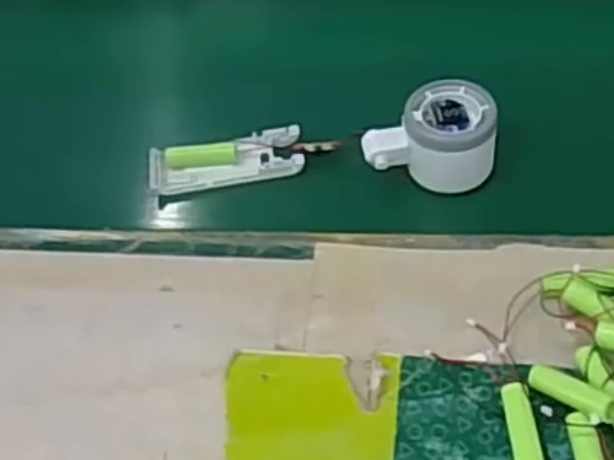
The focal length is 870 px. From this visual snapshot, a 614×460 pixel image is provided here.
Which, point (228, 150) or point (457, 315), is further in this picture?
point (228, 150)

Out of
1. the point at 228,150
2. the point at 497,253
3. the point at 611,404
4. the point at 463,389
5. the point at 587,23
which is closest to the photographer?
the point at 611,404

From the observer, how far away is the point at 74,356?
0.51 meters

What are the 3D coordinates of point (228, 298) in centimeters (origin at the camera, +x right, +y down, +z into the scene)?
(-4.7, 4.1, 52.1)

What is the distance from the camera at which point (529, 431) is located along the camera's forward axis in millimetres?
432

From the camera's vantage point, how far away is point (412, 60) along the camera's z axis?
1094 millimetres

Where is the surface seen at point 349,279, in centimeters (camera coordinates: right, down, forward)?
(2.5, 2.9, 51.7)

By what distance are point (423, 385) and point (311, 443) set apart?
0.220 feet

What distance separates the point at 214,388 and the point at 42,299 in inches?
5.13

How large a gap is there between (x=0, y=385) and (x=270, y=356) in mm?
154

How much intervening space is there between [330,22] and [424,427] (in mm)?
701

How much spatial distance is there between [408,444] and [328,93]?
738 millimetres

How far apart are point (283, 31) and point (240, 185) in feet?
1.67

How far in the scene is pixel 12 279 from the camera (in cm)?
54.8

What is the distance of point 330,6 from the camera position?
40.85 inches

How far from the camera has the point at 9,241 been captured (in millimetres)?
572

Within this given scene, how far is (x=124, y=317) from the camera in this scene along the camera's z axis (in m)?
0.52

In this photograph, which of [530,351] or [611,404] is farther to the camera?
[530,351]

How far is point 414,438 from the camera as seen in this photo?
1.468 ft

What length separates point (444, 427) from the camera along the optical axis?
1.475 ft

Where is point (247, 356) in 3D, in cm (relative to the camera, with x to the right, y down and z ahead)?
(-3.3, 7.1, 49.1)

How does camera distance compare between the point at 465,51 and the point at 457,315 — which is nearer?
the point at 457,315

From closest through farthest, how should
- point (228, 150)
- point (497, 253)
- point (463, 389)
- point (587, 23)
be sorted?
point (463, 389) < point (497, 253) < point (228, 150) < point (587, 23)
